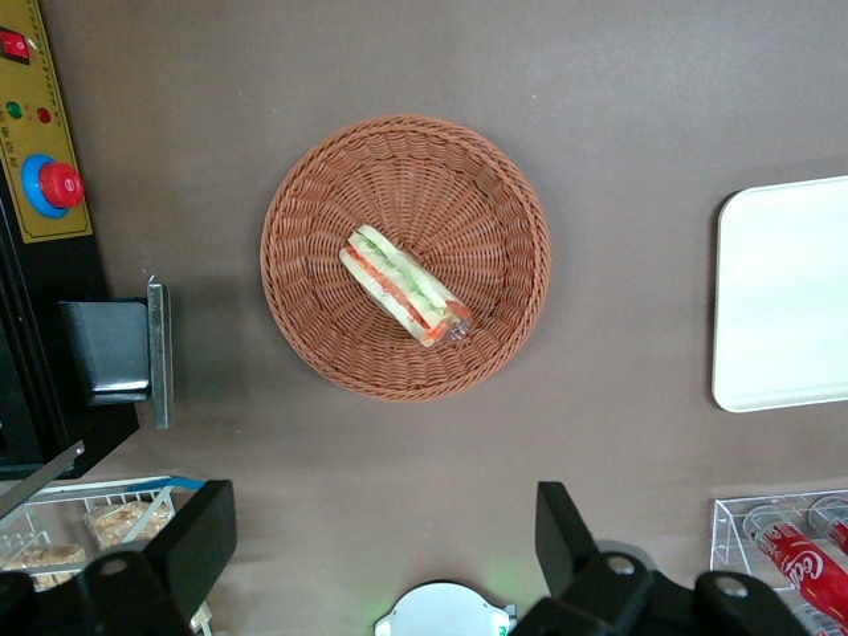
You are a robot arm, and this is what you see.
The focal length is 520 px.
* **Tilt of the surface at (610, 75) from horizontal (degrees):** 0°
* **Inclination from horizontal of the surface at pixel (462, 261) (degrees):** 4°
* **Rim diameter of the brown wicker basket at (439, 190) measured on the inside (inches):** 10.8 inches
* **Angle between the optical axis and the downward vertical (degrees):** 16°
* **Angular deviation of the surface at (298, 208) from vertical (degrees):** 31°
